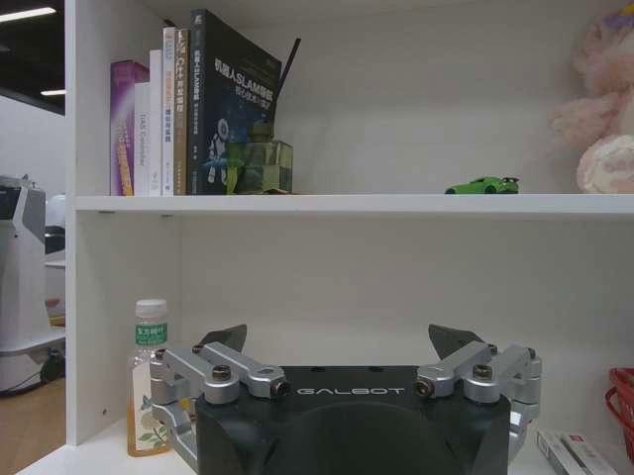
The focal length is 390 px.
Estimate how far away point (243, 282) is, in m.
0.714
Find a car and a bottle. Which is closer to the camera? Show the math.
Car: at (489, 185), depth ≈ 42.4 cm
Bottle: at (146, 432), depth ≈ 50.2 cm
Comparison: 42.4 < 50.2
Closer to the camera: car
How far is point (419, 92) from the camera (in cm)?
62.3
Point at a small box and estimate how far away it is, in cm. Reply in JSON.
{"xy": [569, 452], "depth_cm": 49.6}
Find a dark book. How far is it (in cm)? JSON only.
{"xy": [234, 74], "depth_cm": 57.9}
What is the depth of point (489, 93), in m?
0.594
